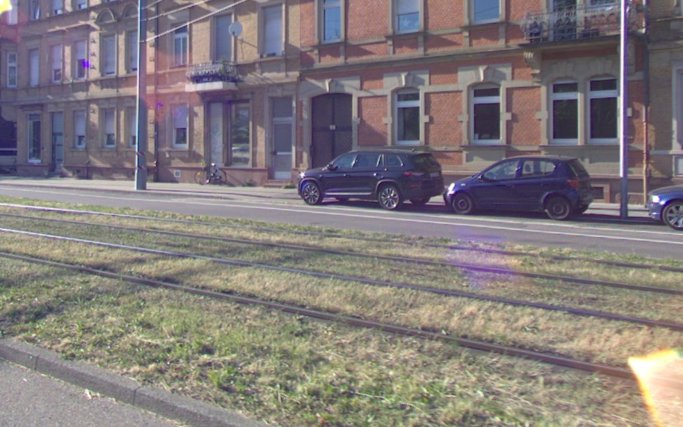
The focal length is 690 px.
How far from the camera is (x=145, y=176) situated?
2762 centimetres

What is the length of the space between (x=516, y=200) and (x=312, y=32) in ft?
38.5

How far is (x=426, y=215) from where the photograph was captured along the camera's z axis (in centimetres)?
1968

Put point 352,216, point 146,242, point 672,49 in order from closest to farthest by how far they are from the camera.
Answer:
point 146,242, point 352,216, point 672,49

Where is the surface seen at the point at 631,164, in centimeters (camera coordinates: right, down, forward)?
(798, -140, 2092)

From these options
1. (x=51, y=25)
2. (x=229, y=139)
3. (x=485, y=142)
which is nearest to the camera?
(x=485, y=142)

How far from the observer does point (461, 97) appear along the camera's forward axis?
23.4 meters

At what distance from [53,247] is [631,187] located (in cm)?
1672

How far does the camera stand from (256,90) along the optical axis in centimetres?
2817

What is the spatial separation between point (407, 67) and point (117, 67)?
15897mm

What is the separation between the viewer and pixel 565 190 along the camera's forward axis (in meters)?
17.6

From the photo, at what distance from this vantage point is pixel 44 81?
1443 inches

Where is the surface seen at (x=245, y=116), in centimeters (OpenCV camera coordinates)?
(-408, -400, 2906)

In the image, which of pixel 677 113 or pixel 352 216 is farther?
pixel 677 113

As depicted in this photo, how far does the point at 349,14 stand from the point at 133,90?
40.6 ft

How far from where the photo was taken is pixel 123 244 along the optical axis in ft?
32.8

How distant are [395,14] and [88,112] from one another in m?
17.9

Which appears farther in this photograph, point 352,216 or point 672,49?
point 672,49

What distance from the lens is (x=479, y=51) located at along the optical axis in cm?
2294

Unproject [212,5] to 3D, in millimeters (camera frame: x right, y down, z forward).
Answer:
(-5561, -8780, 29111)

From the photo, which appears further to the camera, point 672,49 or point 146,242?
point 672,49

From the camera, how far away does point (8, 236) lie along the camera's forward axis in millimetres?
10461

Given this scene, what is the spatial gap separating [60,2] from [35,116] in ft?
21.4
